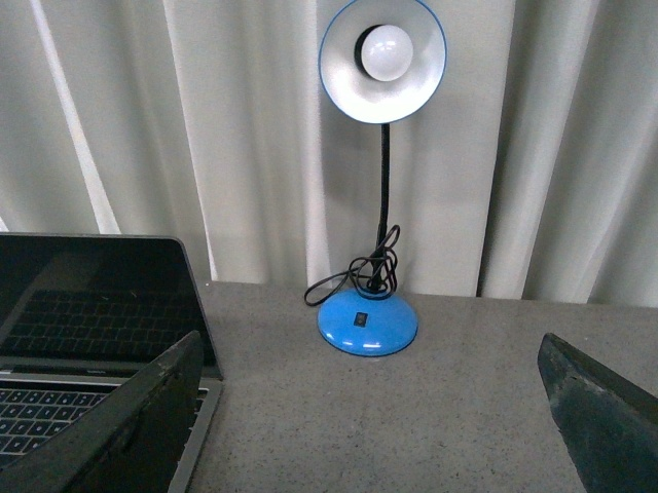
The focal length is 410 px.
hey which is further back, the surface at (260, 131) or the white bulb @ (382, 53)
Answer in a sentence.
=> Looking at the surface at (260, 131) and the white bulb @ (382, 53), the one further back is the surface at (260, 131).
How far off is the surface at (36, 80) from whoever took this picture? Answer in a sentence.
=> The distance from the camera to the surface at (36, 80) is 55.4 centimetres.
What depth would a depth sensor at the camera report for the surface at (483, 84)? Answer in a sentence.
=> The z-distance from the camera to the surface at (483, 84) is 47.8 centimetres.
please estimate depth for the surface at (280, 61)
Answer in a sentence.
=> The estimated depth of the surface at (280, 61) from the camera is 52.3 centimetres.
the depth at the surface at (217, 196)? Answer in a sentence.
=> The surface at (217, 196) is at a depth of 58.5 centimetres.
